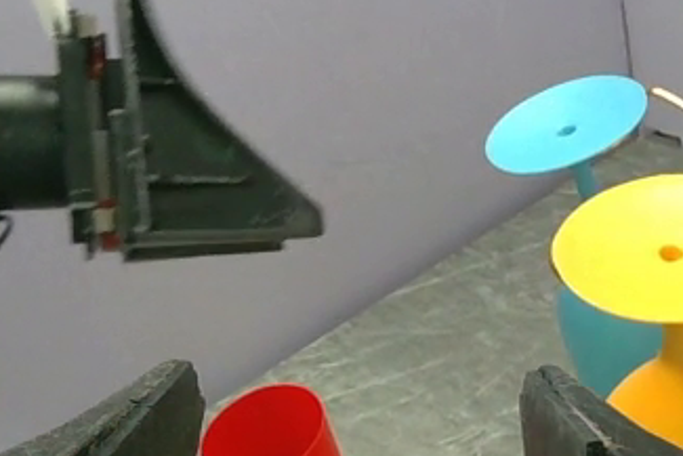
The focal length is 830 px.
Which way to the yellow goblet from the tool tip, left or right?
right
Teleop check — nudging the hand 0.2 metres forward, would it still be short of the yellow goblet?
no
